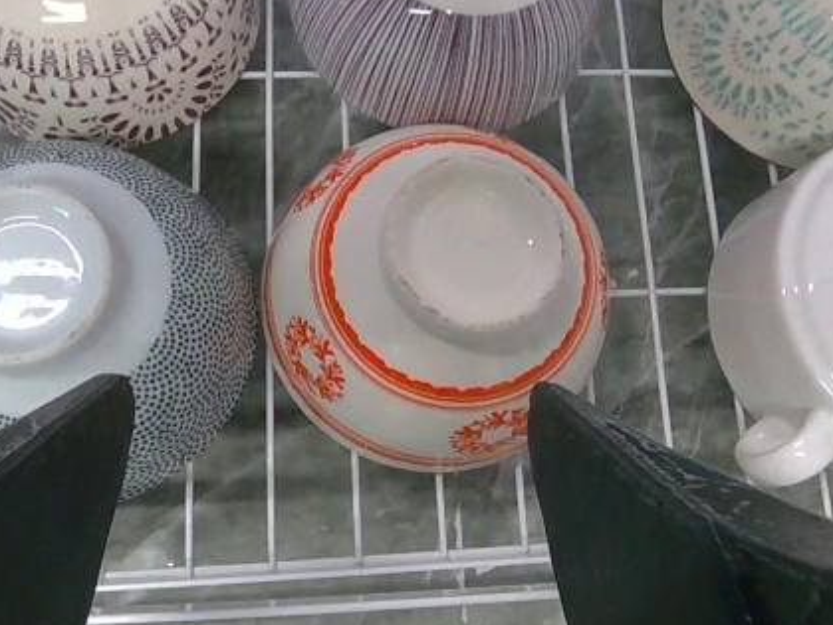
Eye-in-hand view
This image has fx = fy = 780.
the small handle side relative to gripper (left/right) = right
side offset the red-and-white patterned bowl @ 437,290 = right 0.024 m
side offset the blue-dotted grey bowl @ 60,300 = left 0.070 m
